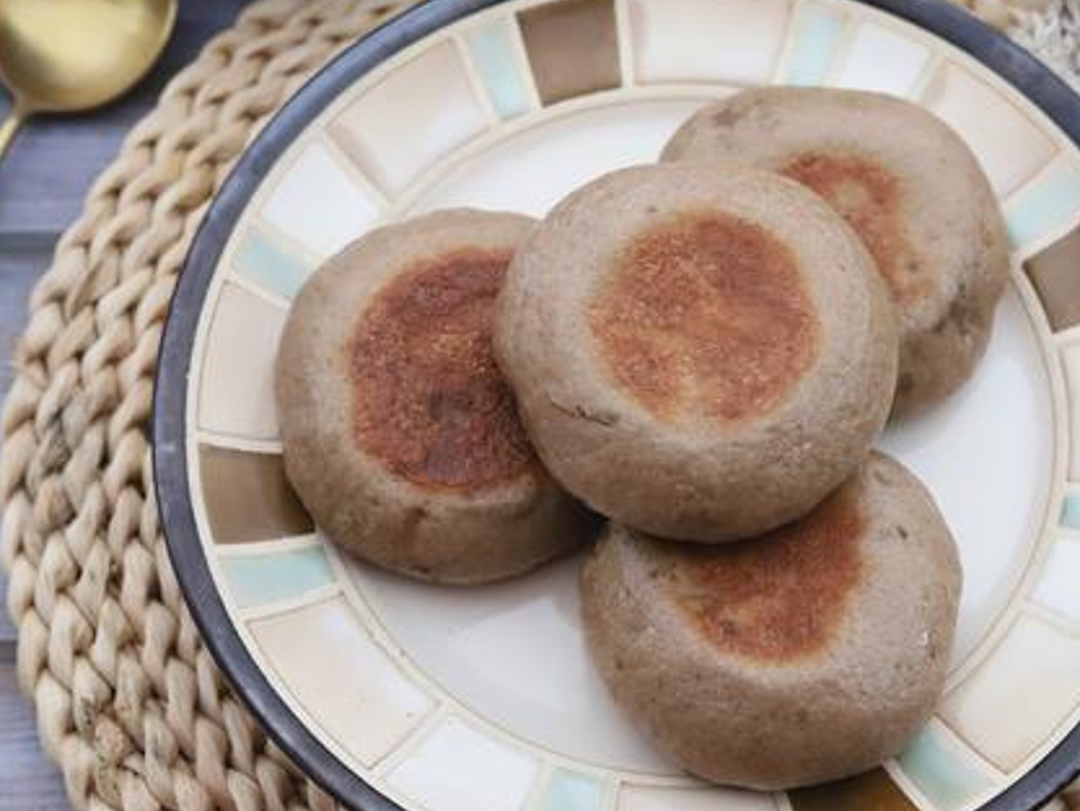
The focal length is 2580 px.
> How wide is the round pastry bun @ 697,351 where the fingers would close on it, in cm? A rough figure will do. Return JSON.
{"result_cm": 7}
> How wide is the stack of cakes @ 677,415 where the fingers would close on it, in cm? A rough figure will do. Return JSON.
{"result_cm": 12}
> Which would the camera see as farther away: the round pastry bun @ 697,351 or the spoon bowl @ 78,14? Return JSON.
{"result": "spoon bowl"}
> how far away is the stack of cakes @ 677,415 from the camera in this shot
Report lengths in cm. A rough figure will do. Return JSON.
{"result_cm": 46}
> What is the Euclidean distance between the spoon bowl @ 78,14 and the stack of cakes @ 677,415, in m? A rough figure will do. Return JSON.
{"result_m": 0.20}
